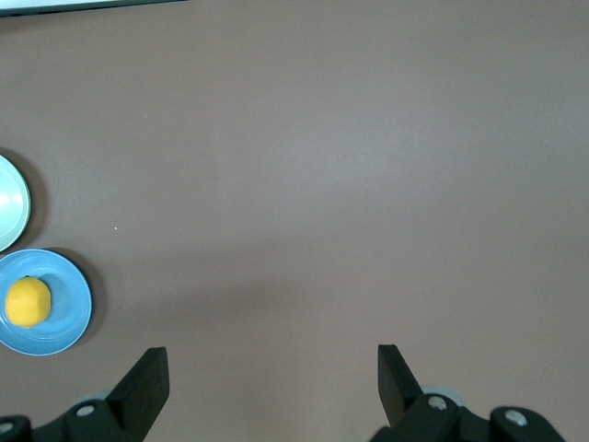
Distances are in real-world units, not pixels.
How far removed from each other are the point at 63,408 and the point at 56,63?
651mm

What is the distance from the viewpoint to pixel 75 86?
0.636 metres

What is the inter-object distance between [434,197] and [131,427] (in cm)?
62.9

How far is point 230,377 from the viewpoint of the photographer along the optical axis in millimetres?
684

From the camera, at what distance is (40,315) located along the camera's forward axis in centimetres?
62.7

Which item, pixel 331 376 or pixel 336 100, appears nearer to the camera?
pixel 336 100

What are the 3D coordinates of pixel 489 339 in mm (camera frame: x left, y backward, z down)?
(-368, -676, 224)

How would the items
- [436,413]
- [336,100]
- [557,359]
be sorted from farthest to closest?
[557,359], [336,100], [436,413]

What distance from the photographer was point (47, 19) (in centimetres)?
62.6

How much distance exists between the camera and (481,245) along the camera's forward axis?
0.660 m

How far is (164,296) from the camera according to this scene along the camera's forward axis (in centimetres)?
67.0

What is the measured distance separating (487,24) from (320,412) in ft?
2.556

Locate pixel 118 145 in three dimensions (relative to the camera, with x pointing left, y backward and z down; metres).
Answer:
(0.325, -0.645, -0.141)

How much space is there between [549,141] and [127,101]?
2.524ft

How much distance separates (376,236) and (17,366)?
0.735 m

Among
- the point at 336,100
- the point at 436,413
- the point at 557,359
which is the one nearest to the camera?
the point at 436,413

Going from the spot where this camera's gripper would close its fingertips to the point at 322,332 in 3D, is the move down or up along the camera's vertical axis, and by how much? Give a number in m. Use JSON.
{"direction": "down", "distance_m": 0.150}

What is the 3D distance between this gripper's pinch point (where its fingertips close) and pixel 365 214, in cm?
51.6

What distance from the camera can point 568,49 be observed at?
2.059 ft

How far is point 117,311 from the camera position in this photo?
0.673 meters

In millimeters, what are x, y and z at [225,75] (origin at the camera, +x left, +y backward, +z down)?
(127, -633, -262)

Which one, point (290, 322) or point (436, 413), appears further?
point (290, 322)

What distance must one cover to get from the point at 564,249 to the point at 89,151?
898 millimetres

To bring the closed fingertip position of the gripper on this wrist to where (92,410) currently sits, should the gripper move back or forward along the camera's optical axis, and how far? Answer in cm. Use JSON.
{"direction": "back", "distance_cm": 6.1}

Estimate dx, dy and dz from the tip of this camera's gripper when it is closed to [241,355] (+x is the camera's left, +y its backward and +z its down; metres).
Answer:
(0.095, -0.516, 0.196)

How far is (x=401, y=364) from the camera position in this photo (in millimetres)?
130
